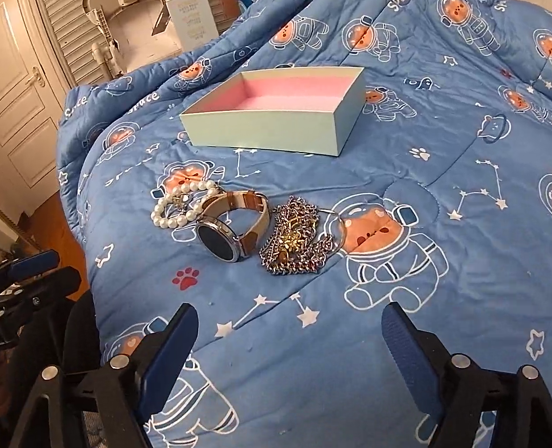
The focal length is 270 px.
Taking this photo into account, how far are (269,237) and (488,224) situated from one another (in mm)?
181

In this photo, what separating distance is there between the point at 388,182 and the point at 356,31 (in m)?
0.35

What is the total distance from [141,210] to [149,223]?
0.03 m

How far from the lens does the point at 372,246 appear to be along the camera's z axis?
18.9 centimetres

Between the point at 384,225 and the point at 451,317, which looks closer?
the point at 451,317

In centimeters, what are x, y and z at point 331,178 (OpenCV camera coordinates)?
(5.0, -4.1, 24.1)

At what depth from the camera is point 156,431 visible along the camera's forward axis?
12.0 cm

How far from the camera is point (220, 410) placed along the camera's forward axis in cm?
12.6

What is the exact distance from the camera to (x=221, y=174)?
0.28 m

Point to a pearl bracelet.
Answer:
[181, 206]

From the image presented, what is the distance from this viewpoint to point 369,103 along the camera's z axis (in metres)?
0.33

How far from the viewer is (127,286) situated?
0.20 meters

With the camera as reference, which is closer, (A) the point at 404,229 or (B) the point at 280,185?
(A) the point at 404,229

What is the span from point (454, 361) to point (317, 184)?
0.19 m

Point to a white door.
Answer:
[1, 77]

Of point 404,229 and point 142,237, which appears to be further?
point 142,237

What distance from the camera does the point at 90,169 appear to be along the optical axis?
0.40m

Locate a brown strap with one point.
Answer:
(249, 243)

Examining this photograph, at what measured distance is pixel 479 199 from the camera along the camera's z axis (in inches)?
7.54

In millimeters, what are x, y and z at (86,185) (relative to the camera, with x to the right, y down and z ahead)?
(-335, -70, 393)
